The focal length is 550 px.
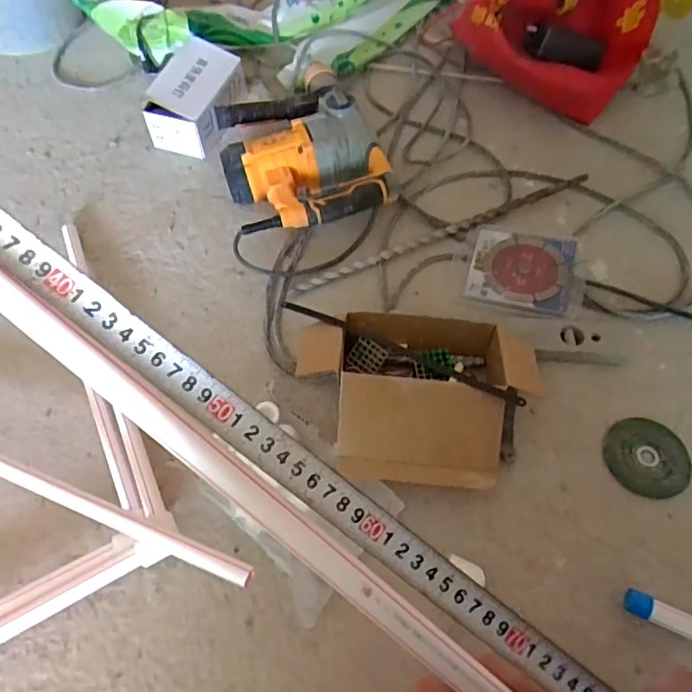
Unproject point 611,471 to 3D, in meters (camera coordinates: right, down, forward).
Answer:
(0.304, 0.144, 0.635)

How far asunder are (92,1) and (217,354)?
0.762 metres

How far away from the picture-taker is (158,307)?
30.69 inches

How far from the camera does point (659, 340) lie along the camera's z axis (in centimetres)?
69.6

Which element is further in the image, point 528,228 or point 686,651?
point 528,228

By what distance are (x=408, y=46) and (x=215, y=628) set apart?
1010 mm

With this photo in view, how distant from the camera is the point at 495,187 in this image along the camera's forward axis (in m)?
0.863

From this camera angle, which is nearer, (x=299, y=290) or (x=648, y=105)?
(x=299, y=290)

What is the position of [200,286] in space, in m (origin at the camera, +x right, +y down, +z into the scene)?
(-0.209, -0.085, 0.799)

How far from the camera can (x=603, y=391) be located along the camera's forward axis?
682 millimetres

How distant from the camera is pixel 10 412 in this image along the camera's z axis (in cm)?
69.7

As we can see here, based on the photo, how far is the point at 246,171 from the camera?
806mm

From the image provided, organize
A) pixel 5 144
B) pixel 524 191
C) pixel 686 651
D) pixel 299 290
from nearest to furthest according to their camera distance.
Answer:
pixel 686 651, pixel 299 290, pixel 524 191, pixel 5 144

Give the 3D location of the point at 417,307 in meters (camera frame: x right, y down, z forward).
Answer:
(0.096, -0.051, 0.743)

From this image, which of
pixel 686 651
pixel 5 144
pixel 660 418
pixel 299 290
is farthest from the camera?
pixel 5 144

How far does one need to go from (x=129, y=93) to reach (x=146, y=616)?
2.855 feet

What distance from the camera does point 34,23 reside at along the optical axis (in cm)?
103.1

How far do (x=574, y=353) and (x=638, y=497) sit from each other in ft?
0.587

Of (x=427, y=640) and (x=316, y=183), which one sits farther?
(x=316, y=183)

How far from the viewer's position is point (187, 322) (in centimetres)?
76.7

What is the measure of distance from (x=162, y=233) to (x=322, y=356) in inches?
14.95

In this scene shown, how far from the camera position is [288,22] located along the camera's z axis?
102.7cm

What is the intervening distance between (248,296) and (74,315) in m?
0.505
